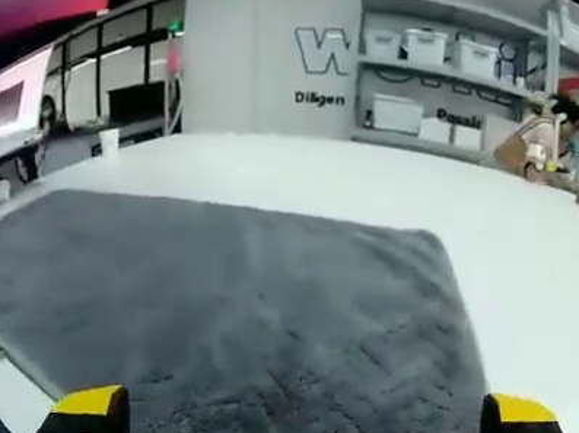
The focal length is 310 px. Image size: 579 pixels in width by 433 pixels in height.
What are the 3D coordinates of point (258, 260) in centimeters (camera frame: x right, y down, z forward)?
(-2.9, 4.2, 29.4)

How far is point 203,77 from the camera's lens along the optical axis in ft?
9.373

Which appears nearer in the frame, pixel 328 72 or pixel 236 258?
pixel 236 258

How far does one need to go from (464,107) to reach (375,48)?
1018 mm

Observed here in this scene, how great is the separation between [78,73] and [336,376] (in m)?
5.697

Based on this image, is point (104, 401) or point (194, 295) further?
point (194, 295)

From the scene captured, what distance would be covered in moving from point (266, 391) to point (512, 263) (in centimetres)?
33.8

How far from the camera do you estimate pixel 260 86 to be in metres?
2.813

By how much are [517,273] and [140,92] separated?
156.99 inches

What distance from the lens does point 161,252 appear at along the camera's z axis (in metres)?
0.303

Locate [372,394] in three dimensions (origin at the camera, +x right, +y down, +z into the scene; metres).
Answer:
(0.048, 0.101, 0.151)

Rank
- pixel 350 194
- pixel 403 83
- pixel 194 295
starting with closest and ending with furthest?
pixel 194 295 → pixel 350 194 → pixel 403 83

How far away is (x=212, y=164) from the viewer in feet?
2.282

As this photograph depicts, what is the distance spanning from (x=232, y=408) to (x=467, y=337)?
174 millimetres

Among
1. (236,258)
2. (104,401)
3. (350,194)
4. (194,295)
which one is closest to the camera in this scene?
(104,401)

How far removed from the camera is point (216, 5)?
2540 mm

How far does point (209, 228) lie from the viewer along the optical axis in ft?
1.184

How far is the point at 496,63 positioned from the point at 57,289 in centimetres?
320.7

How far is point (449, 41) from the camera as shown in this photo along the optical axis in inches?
71.94

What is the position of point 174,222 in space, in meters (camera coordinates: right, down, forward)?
(-0.146, 0.005, 0.374)

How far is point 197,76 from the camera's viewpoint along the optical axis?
286.2 cm

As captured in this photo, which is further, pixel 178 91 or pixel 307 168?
pixel 178 91

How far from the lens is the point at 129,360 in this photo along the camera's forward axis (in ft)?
0.544
